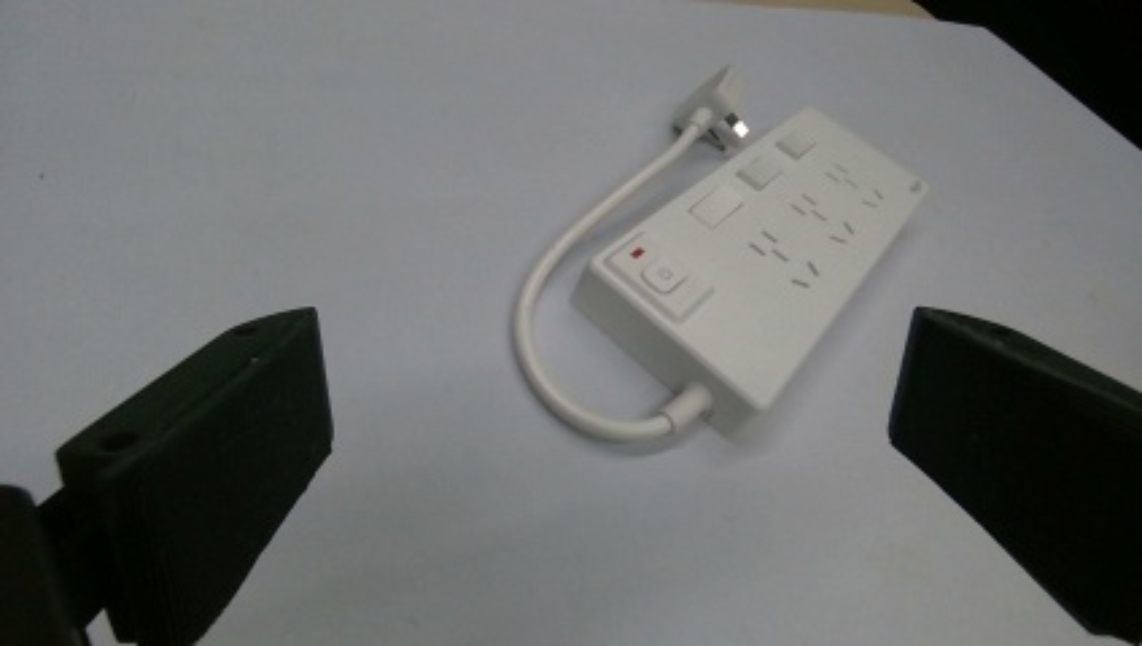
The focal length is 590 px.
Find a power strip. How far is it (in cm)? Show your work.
Pixel: (720, 289)
Endpoints: (677, 199), (833, 315)
Apparent size = √((833 - 677)² + (315 - 199)²) = 194 px
Actual size ≈ 8.3 cm
Distance from the camera = focal length · actual size / apparent size = 590 · 8.3 / 194 = 25.2 cm
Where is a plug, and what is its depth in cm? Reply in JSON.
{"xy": [707, 111], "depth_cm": 31.5}
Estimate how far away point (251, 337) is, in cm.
7.9
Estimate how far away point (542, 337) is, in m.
0.23
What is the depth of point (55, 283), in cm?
19.1
